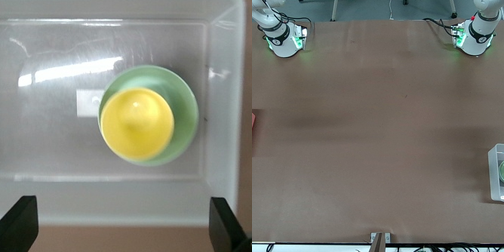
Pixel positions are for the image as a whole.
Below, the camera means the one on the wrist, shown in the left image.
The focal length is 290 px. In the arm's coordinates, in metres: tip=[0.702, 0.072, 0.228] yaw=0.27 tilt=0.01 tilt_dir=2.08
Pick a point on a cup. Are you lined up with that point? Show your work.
Cup: at (137, 122)
Going straight down, the gripper lands at: (132, 152)
Error right in the image: about 0.006 m
Error up in the image: about 0.032 m
Image right, in the arm's axes = (cos(yaw), sin(yaw)) = (cos(0.27), sin(0.27)) = (0.964, 0.267)
Image up, in the arm's axes = (-sin(yaw), cos(yaw)) = (-0.267, 0.964)
Move = error right * image right + error up * image up = 0.006 * (0.964, 0.267) + 0.032 * (-0.267, 0.964) = (-0.003, 0.032) m
New position = tip + move = (0.702, 0.072) + (-0.003, 0.032) = (0.699, 0.104) m
Distance to move = sqrt((-0.003)^2 + 0.032^2) = 0.032 m
Lined up (within 0.02 m)? 0.032 >= 0.02, so no
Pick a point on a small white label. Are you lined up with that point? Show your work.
Small white label: at (87, 101)
Going straight down, the gripper lands at: (132, 152)
Error right in the image: about -0.063 m
Error up in the image: about 0.049 m
Image right, in the arm's axes = (cos(yaw), sin(yaw)) = (cos(0.27), sin(0.27)) = (0.964, 0.267)
Image up, in the arm's axes = (-sin(yaw), cos(yaw)) = (-0.267, 0.964)
Move = error right * image right + error up * image up = -0.063 * (0.964, 0.267) + 0.049 * (-0.267, 0.964) = (-0.074, 0.030) m
New position = tip + move = (0.702, 0.072) + (-0.074, 0.030) = (0.628, 0.102) m
Distance to move = sqrt((-0.074)^2 + 0.030^2) = 0.080 m
Lined up (within 0.02 m)? 0.080 >= 0.02, so no
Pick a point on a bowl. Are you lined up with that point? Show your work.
Bowl: at (183, 108)
Going straight down, the gripper lands at: (132, 152)
Error right in the image: about 0.059 m
Error up in the image: about 0.041 m
Image right, in the arm's axes = (cos(yaw), sin(yaw)) = (cos(0.27), sin(0.27)) = (0.964, 0.267)
Image up, in the arm's axes = (-sin(yaw), cos(yaw)) = (-0.267, 0.964)
Move = error right * image right + error up * image up = 0.059 * (0.964, 0.267) + 0.041 * (-0.267, 0.964) = (0.046, 0.055) m
New position = tip + move = (0.702, 0.072) + (0.046, 0.055) = (0.748, 0.127) m
Distance to move = sqrt(0.046^2 + 0.055^2) = 0.072 m
Lined up (within 0.02 m)? 0.072 >= 0.02, so no
